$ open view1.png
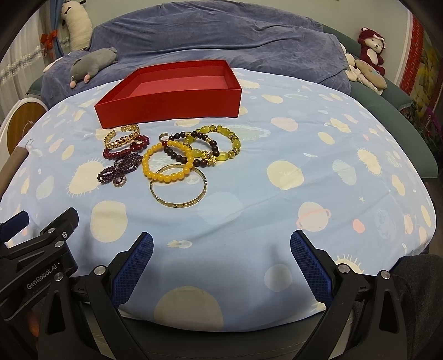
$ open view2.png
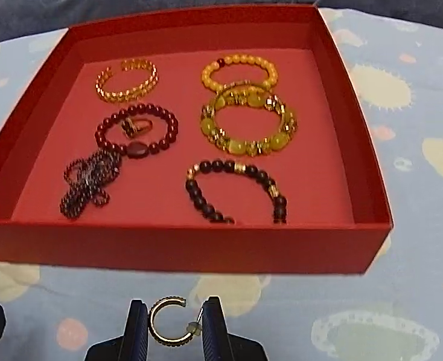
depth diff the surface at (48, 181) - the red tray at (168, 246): 7.7 cm
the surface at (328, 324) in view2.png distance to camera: 18.2 cm
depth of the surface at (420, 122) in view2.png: 27.9 cm
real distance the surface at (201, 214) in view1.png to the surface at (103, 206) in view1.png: 11.1 cm
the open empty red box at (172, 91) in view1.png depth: 21.1 cm
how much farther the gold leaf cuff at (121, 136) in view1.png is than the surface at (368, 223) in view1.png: 7.6 cm
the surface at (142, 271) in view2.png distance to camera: 20.8 cm
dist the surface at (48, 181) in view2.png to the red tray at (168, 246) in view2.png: 13.3 cm
